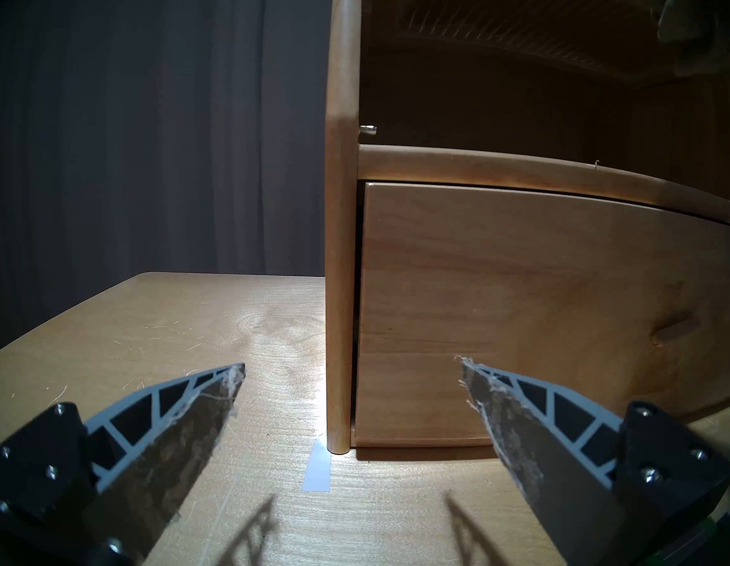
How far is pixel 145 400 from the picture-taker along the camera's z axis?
6.9 cm

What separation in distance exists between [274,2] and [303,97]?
1.060ft

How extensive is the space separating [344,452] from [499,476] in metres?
0.090

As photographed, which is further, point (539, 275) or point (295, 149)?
point (295, 149)

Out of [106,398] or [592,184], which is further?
[106,398]

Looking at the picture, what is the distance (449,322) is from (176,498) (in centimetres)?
12.4

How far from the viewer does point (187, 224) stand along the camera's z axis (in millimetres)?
923

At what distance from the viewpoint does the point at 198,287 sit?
0.443m

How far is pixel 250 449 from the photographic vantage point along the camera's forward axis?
176 millimetres

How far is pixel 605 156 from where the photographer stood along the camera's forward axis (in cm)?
41.1

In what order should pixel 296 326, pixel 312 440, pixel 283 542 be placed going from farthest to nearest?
pixel 296 326
pixel 312 440
pixel 283 542

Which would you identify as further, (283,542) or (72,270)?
(72,270)

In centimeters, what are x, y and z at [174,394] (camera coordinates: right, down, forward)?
(-5.0, 2.9, 7.4)

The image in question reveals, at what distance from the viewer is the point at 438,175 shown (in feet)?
0.431

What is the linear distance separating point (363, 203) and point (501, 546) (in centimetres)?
17.0

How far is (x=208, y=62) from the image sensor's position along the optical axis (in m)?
0.812

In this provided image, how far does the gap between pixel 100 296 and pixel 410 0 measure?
0.526 m

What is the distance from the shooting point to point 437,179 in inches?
5.19

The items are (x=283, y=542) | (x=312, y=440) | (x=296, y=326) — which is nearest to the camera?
(x=283, y=542)

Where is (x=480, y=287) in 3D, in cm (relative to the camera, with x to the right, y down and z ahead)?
(5.3, 0.2, 14.0)

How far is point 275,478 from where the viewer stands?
0.519 ft

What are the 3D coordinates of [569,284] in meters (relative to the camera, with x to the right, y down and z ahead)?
(0.099, 0.001, 0.141)
